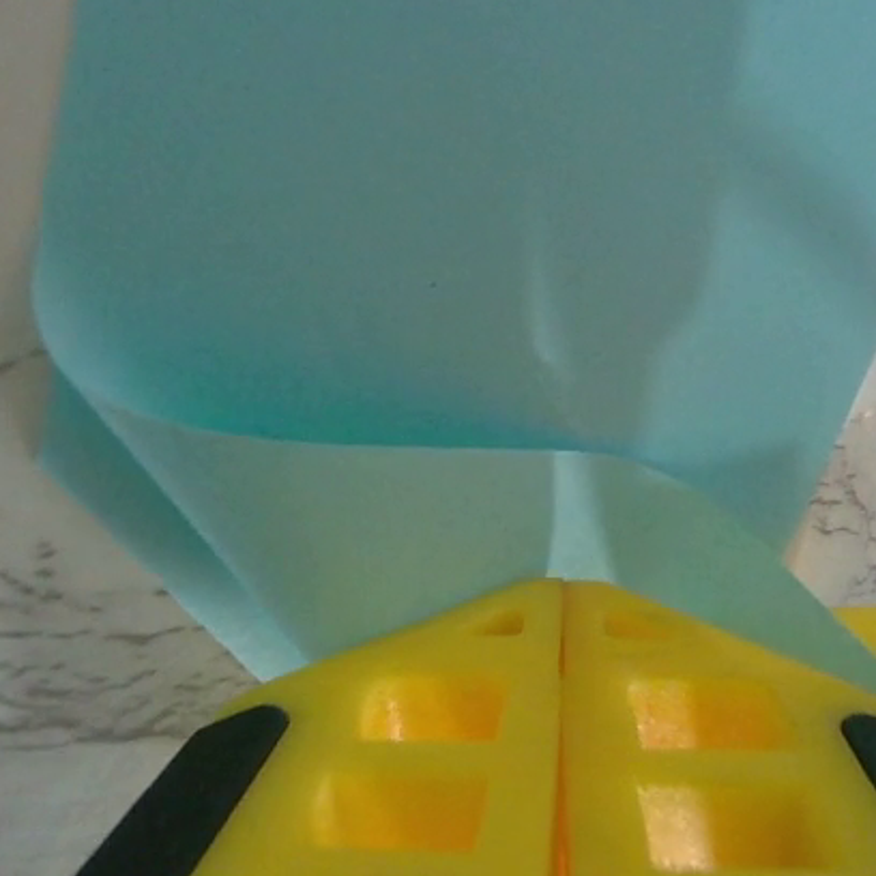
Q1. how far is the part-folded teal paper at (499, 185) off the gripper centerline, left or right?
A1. 0.6 cm left

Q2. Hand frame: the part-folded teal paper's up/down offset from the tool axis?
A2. 5.0 cm up

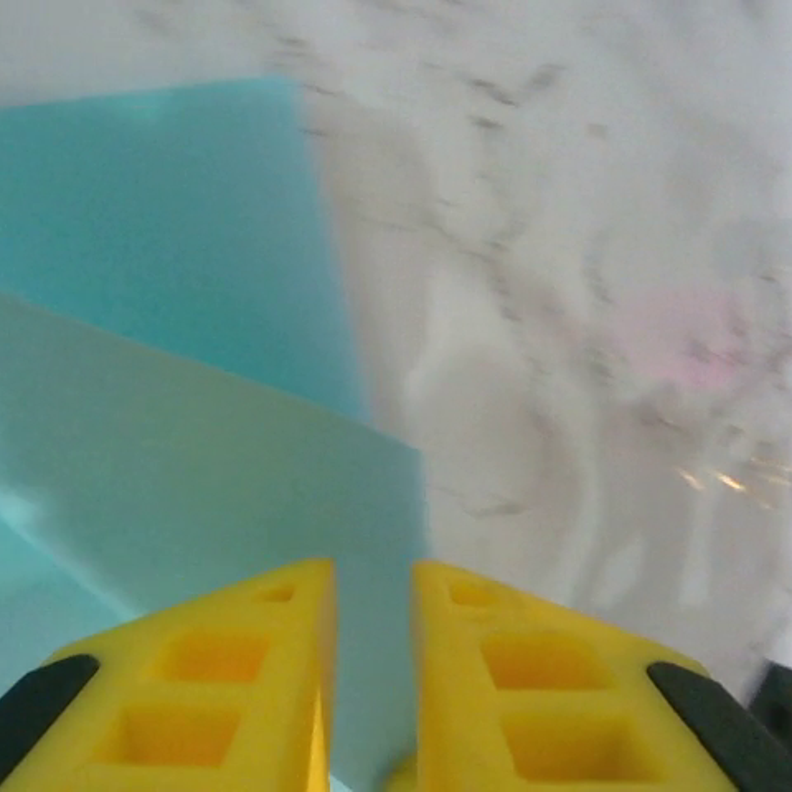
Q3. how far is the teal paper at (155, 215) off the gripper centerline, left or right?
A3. 3.3 cm left

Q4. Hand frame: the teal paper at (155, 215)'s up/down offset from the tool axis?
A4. 4.9 cm up

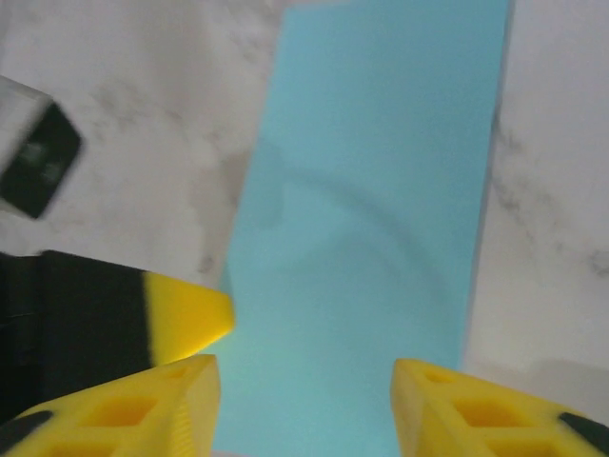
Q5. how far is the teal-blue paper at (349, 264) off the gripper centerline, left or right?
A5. 1.7 cm right

